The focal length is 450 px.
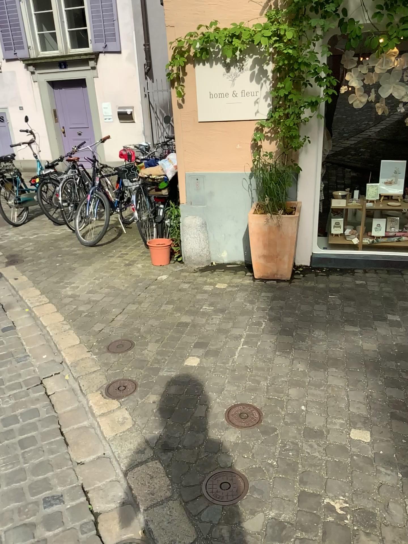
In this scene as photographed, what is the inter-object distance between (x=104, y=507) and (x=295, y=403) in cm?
104

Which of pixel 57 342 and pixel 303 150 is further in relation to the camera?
pixel 303 150

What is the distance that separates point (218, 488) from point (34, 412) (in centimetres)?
119

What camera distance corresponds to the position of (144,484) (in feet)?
6.18

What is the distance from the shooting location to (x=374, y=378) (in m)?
2.53

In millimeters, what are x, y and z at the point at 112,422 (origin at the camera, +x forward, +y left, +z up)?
(2254, 451, -782)

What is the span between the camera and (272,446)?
203 cm

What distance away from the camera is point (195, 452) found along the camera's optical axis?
202cm

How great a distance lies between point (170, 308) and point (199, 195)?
1.29m

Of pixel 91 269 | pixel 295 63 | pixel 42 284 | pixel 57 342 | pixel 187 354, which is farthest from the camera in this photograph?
pixel 91 269

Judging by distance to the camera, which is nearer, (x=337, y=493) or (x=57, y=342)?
(x=337, y=493)

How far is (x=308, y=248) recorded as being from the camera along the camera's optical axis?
14.0 ft

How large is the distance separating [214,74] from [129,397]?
2.75 meters

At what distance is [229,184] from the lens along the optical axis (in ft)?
13.8

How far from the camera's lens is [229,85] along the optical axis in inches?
150

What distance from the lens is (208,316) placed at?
11.0 ft

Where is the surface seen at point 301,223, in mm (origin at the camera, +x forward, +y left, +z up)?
(4137, -903, 393)

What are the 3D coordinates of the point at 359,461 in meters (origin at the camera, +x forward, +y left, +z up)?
(1.95, -0.67, -0.84)

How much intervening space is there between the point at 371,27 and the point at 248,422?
2.99 metres

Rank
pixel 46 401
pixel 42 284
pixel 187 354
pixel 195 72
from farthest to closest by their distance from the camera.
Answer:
pixel 42 284 → pixel 195 72 → pixel 187 354 → pixel 46 401

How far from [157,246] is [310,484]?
3.07 m

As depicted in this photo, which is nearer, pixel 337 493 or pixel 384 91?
pixel 337 493

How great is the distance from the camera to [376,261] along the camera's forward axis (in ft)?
13.9
